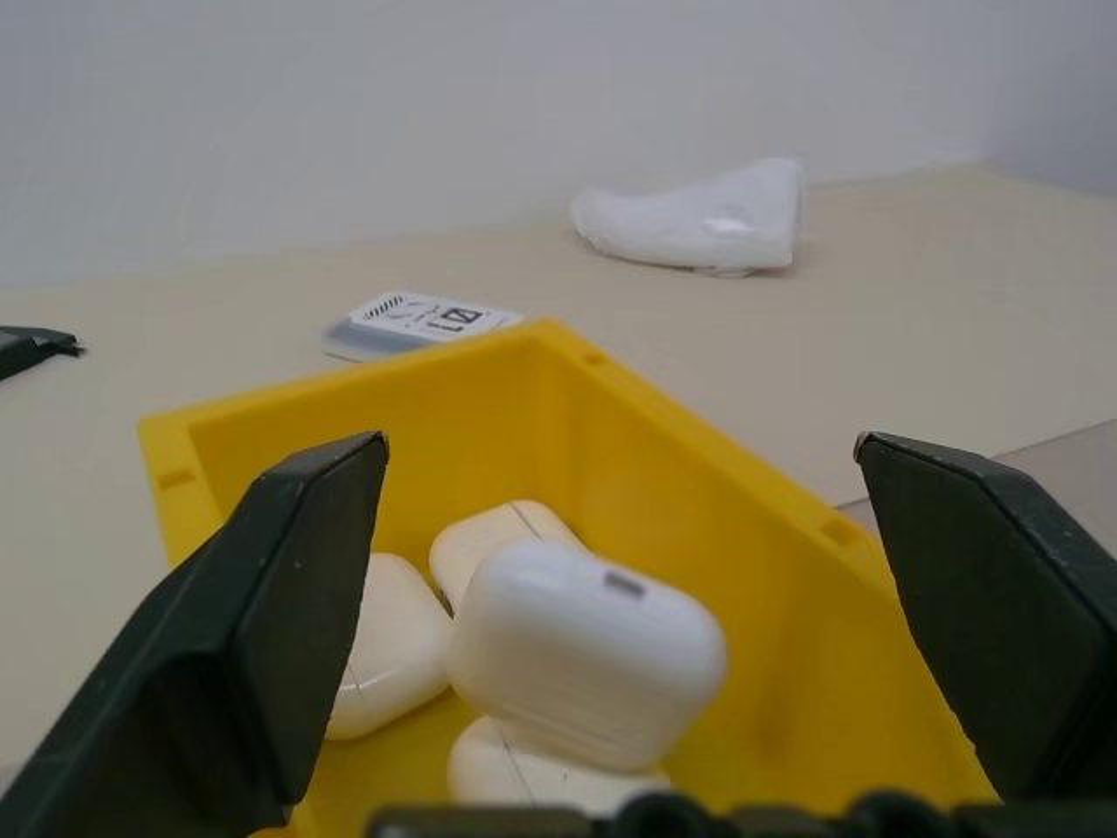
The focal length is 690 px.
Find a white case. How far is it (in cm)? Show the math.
Position in the image: (596, 662)
Edges: (459, 613), (707, 703)
Size in pixels = √((707 − 459)² + (703 − 613)²) = 264 px
Real size ≈ 5.2 cm
Depth = focal length × real size / size in pixels = 690 × 5.2 / 264 = 13.6 cm
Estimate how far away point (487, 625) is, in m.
0.133
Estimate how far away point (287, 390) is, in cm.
17.5
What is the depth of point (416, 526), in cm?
20.8
